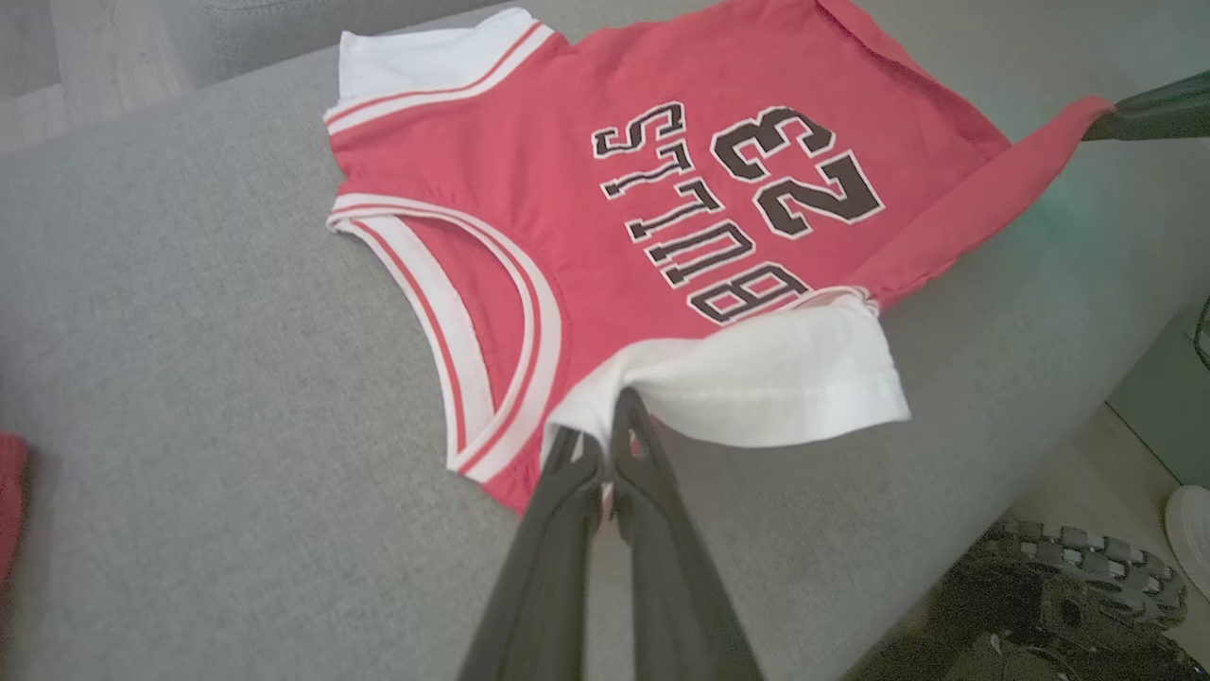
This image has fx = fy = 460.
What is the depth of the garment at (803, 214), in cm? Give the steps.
Actual span ≈ 34.8 cm
Opposite edges: (395, 277), (1053, 177)
Span in pixels = √((1053 - 395)² + (277 - 177)²) = 666 px
Distance from the camera = focal length · actual span / span in pixels = 460 · 34.8 / 666 = 24.0 cm
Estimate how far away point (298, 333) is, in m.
0.215
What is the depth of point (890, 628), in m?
0.222
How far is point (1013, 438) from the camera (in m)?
0.262
